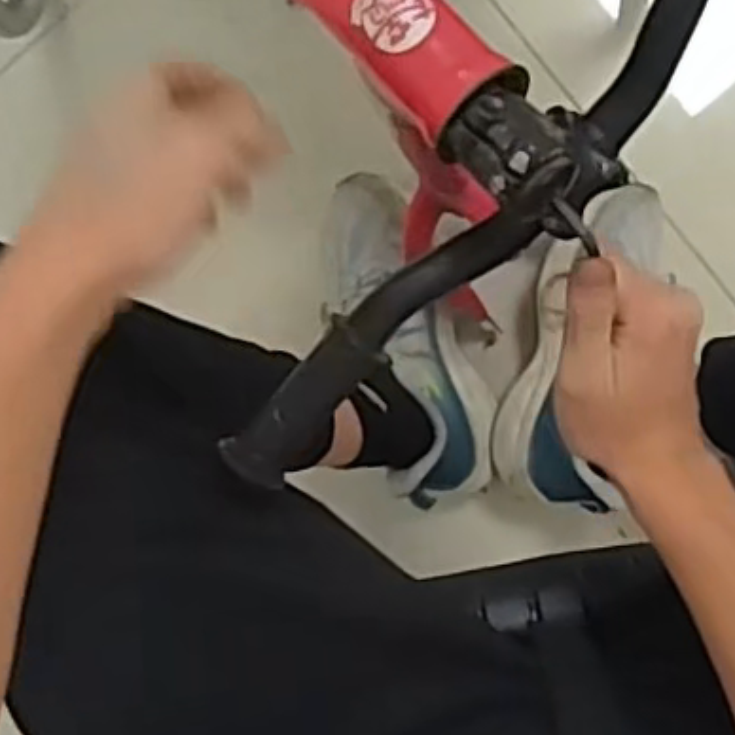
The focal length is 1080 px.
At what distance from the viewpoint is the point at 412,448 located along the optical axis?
2.843 feet

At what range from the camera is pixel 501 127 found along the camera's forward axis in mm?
417

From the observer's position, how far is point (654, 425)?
470 millimetres

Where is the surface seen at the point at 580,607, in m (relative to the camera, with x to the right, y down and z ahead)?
(0.125, 0.140, 0.613)

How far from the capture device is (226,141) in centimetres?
41.9

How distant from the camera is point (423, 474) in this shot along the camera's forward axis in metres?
0.872

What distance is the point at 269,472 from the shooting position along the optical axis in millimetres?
535

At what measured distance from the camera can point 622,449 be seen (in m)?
0.477

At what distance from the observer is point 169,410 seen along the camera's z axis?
58.2cm

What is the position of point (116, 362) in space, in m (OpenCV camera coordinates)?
(-0.125, -0.001, 0.584)

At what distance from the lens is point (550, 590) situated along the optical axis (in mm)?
619

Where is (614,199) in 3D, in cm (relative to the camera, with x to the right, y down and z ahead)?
(20.6, -13.7, 88.4)
